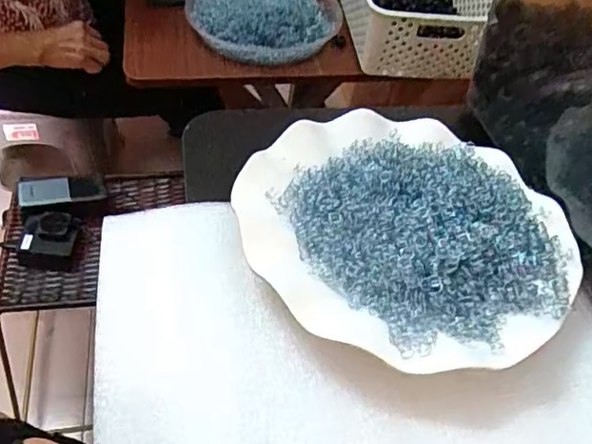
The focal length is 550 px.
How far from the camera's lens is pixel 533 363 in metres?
0.301

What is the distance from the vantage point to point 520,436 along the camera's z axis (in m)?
0.277

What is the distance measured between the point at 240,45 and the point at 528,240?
23.30 inches

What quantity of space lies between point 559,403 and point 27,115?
0.960m

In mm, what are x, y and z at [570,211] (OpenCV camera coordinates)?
(162, -7, 342)

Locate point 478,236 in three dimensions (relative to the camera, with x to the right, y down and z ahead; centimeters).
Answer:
(9.7, 0.7, 30.6)

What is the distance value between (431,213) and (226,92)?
581 mm

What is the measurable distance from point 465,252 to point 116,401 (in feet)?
0.632

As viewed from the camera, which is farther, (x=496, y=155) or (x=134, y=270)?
(x=496, y=155)

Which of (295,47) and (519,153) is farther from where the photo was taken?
(295,47)

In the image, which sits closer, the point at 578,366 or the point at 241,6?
the point at 578,366

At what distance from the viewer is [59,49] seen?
829 mm

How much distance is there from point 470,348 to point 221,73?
2.008 feet

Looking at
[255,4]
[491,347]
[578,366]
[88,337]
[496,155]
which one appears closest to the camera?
[491,347]

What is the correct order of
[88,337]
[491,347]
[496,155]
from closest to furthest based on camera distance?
[491,347], [496,155], [88,337]

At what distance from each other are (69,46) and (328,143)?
640mm

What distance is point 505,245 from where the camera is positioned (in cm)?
30.7

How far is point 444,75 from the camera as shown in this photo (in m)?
0.819

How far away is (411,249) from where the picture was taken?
0.300m

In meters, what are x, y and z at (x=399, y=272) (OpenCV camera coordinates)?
(0.053, 0.026, 0.295)

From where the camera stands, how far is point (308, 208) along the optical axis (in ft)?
1.074

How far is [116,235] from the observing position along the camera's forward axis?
0.332m

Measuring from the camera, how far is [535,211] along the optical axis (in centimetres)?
33.5
